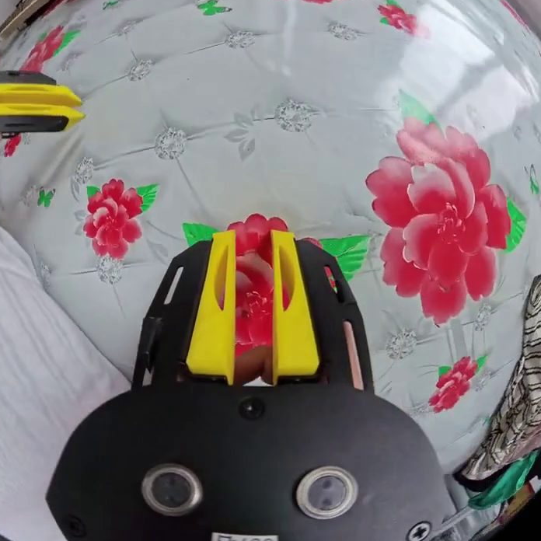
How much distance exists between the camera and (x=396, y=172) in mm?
124

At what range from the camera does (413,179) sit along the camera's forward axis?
12.4cm

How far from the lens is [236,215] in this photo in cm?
13.5

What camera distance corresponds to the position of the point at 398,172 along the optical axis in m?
0.12
